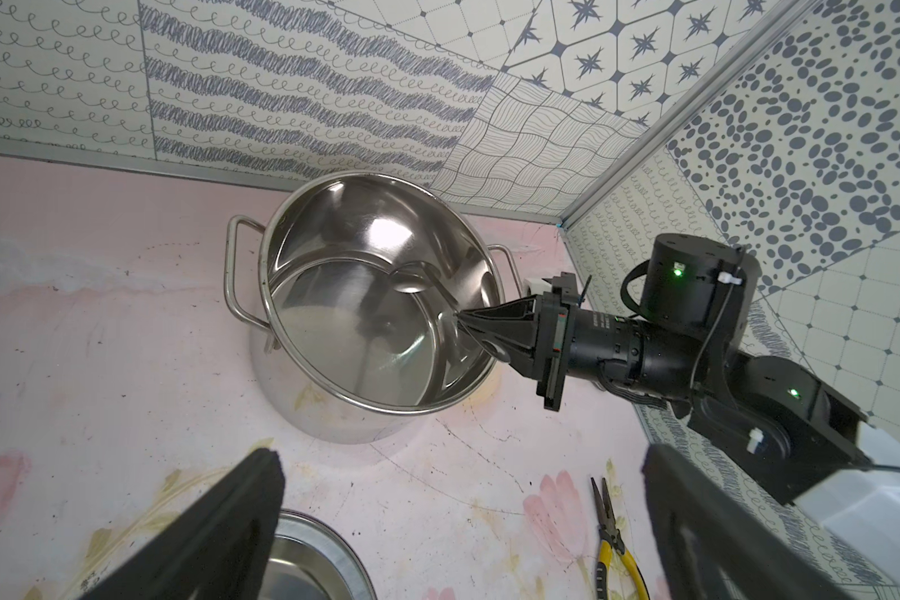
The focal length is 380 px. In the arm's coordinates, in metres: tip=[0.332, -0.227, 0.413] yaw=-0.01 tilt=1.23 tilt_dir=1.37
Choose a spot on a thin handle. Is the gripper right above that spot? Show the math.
Thin handle: at (238, 221)
Going straight down, the gripper lands at: (273, 569)
Gap right in the image ≈ -0.116 m
Gap up in the image ≈ 0.219 m
Image right, in the arm's axes = (cos(yaw), sin(yaw)) = (cos(-0.01), sin(-0.01)) = (1.000, -0.010)
Image up, in the arm's axes = (-sin(yaw), cos(yaw)) = (0.010, 1.000)
Move = gap right × image right + gap up × image up = -0.116 × (1.000, -0.010) + 0.219 × (0.010, 1.000) = (-0.114, 0.220) m
New position = tip + move = (0.332, -0.227) + (-0.114, 0.220) = (0.218, -0.007) m
Length of the move = √((-0.114)² + 0.220²) = 0.248 m
Lined up (within 0.02 m)? 0.248 ≥ 0.02, so no
